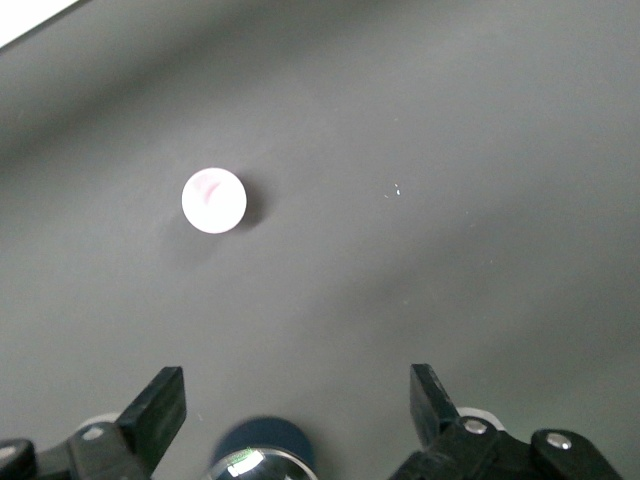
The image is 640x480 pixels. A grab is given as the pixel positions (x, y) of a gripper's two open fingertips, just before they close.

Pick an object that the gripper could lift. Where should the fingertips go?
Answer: [[216, 165], [219, 235]]

